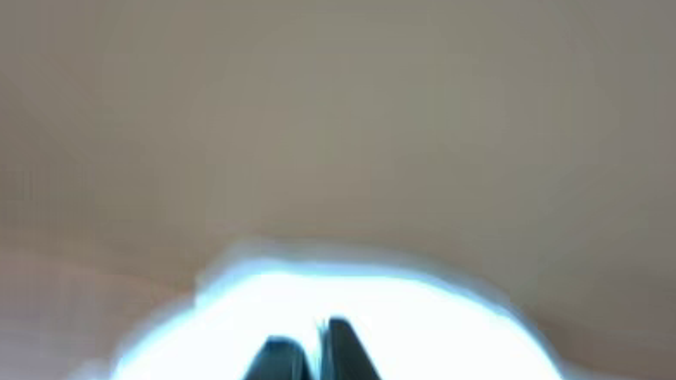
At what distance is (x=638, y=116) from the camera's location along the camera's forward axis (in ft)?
1.121

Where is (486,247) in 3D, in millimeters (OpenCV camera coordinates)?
(119, 46, 463)

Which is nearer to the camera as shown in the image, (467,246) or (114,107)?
(114,107)

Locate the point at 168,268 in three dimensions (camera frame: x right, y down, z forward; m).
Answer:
(-0.168, 0.077, 0.556)

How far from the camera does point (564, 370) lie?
1.953ft

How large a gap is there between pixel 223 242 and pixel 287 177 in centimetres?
11.8

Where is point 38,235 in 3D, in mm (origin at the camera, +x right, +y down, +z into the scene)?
(-294, 45, 543)

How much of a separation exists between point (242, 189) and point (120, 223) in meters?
0.141

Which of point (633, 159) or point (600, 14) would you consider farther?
point (633, 159)

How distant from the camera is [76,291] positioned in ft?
1.797

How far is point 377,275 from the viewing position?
0.518 meters

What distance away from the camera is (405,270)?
50.5cm

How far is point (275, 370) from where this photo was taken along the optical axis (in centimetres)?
7.5

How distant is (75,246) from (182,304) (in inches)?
4.74

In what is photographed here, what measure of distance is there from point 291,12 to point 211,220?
0.226 metres

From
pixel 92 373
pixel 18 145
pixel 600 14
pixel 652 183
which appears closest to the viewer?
pixel 600 14

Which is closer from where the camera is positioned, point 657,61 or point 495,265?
point 657,61

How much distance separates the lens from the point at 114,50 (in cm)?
35.5

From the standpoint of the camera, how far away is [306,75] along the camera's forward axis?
351 millimetres

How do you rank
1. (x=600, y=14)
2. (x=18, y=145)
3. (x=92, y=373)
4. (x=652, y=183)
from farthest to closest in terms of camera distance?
1. (x=92, y=373)
2. (x=18, y=145)
3. (x=652, y=183)
4. (x=600, y=14)

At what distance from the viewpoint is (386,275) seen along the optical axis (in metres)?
0.516

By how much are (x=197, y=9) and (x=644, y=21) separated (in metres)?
0.247

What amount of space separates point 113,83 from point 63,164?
11.5cm
